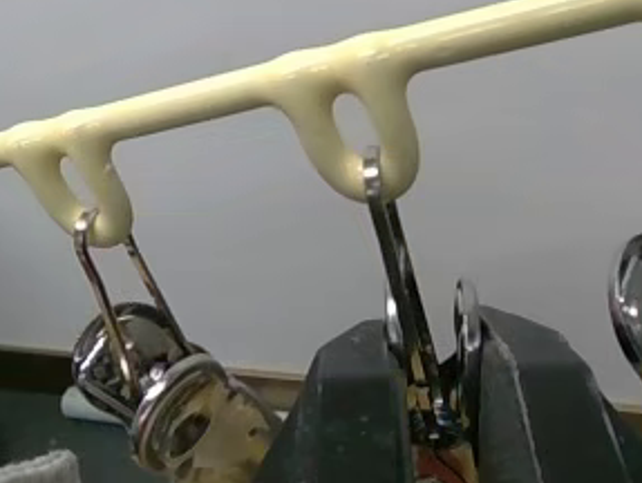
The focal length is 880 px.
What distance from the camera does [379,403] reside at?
7.8 centimetres

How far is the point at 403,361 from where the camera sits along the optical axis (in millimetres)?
101

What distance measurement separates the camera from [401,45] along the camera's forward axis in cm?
9.9

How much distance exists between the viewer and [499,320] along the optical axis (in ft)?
0.313

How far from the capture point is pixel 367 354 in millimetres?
88

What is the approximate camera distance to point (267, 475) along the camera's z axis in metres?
0.074

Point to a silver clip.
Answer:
(406, 285)

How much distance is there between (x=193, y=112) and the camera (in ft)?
0.371

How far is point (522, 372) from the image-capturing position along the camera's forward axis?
0.271ft
